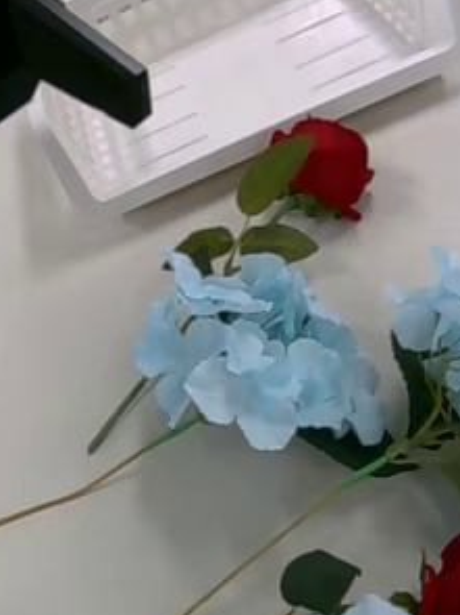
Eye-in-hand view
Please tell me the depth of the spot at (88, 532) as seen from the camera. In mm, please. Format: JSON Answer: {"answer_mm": 524}
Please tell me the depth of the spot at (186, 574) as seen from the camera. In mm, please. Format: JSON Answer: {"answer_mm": 483}
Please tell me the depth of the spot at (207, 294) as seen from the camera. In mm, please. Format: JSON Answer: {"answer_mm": 483}
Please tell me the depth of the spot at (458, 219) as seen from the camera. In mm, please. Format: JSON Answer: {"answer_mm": 611}
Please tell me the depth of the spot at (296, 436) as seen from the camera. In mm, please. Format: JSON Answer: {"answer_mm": 525}
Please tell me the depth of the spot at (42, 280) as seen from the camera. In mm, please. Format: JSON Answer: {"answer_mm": 719}
